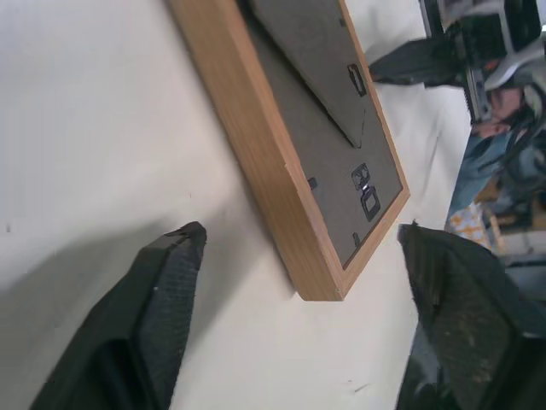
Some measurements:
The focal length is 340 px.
<question>Please tell me the depth of the spot at pixel 104,38 as seen from the camera.</question>
<answer>10.0cm</answer>
<question>What distance separates the spot at pixel 430,131 from the camera?</question>
<answer>37.2cm</answer>
<question>how far away is the spot at pixel 101,227 from the camera in this shot</question>
<answer>9.2cm</answer>
